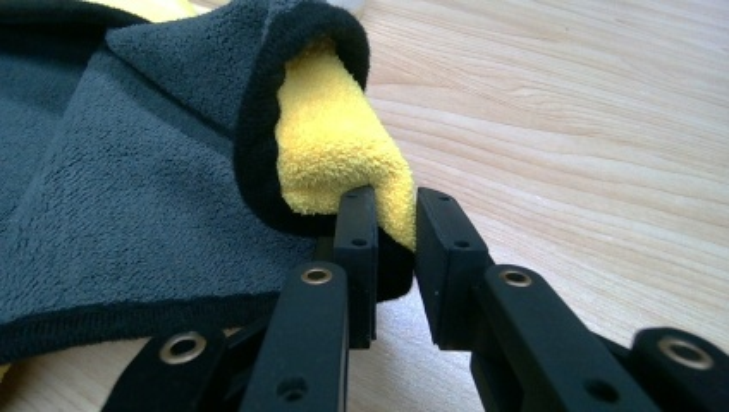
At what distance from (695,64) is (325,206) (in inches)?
11.85

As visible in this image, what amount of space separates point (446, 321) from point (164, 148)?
122 millimetres

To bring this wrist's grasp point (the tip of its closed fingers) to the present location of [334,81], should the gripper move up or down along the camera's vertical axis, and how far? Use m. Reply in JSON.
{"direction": "up", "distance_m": 0.042}

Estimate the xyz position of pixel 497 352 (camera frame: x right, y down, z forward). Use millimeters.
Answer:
(23, 26, 65)

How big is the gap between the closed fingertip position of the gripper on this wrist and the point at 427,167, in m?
0.071

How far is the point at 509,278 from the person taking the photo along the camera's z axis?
0.224 feet

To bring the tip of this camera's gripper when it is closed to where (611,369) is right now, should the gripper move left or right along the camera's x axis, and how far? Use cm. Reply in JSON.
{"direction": "right", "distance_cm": 2.2}

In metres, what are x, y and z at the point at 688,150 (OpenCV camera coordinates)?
(0.175, -0.030, 0.200)

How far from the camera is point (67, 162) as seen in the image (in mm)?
123

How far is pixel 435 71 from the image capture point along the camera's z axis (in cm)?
22.6

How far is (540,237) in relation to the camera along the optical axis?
0.156m

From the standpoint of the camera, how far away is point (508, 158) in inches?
7.23

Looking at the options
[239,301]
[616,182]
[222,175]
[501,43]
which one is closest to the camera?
[239,301]

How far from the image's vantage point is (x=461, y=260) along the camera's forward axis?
0.072m

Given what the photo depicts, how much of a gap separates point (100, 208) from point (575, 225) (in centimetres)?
17.9

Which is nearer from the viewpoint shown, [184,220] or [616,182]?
[184,220]

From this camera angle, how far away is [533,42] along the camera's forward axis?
25.8cm

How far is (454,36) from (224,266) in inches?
8.66

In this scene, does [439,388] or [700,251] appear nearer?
[439,388]

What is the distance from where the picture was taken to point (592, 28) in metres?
0.278

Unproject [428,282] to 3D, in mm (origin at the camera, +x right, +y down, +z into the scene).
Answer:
(15, 17, 84)

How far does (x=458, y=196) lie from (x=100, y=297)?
13.4cm

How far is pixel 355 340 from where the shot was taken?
3.01 inches

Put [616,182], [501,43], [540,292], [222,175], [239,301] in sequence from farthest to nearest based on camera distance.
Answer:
[501,43] → [616,182] → [222,175] → [239,301] → [540,292]

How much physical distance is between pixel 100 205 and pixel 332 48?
0.280ft

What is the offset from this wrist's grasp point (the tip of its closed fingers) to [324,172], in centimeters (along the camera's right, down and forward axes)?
(-1.9, -1.5, -1.6)
